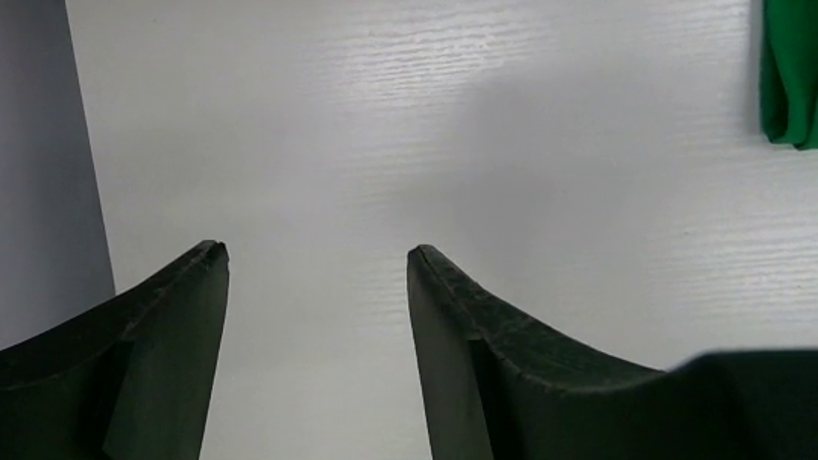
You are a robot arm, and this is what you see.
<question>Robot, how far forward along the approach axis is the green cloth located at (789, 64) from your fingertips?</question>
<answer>9.6 cm from the fingertips.</answer>
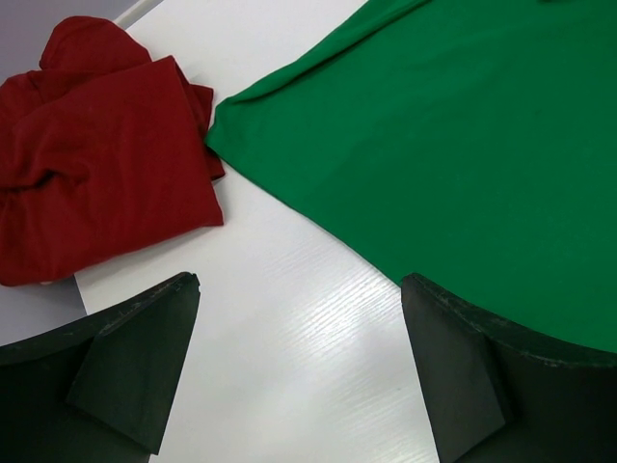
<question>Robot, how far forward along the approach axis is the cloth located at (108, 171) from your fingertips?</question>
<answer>20.4 cm from the fingertips.</answer>
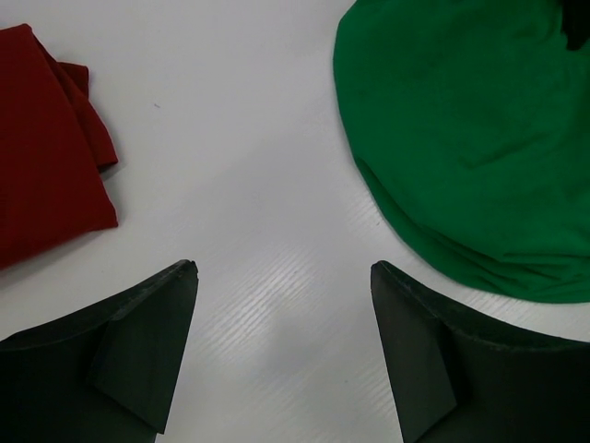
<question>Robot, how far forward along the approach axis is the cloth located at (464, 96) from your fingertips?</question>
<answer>19.0 cm from the fingertips.</answer>
